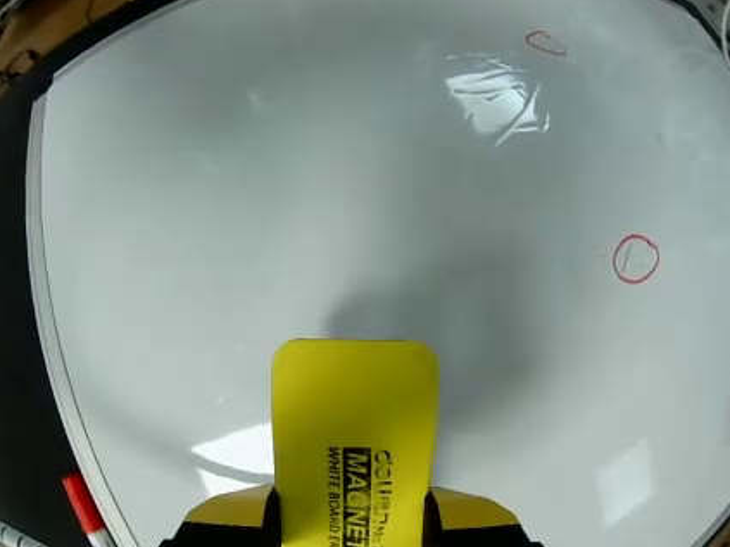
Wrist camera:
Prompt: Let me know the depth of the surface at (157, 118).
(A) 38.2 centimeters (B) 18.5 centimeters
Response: (B) 18.5 centimeters

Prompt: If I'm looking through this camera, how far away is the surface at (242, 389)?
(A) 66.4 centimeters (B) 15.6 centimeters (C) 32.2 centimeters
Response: (B) 15.6 centimeters

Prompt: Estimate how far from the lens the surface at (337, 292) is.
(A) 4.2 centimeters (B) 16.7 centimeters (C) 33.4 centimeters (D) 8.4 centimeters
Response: (B) 16.7 centimeters

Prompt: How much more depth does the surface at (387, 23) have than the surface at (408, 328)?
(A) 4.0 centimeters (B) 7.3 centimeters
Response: (A) 4.0 centimeters

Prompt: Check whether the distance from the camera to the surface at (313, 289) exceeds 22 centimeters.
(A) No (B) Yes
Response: (A) No

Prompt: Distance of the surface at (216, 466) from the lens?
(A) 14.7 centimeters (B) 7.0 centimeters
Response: (A) 14.7 centimeters

